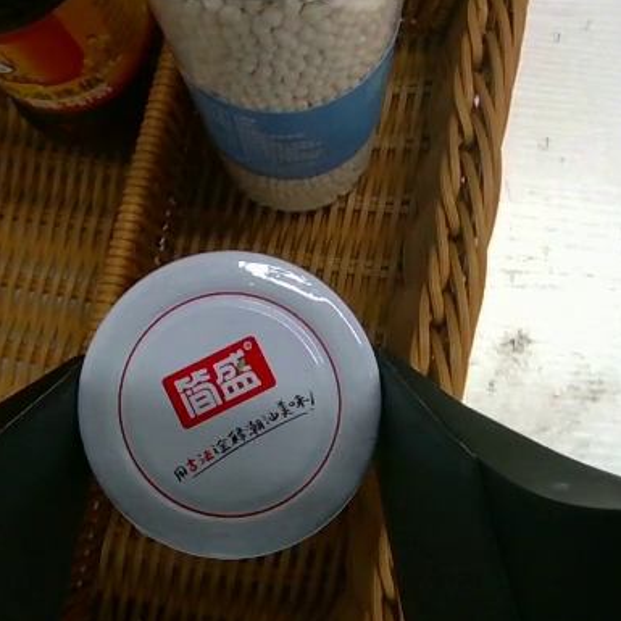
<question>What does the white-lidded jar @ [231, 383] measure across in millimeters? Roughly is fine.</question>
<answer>59 mm.</answer>
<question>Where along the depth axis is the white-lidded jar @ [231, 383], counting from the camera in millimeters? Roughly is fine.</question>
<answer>125 mm.</answer>
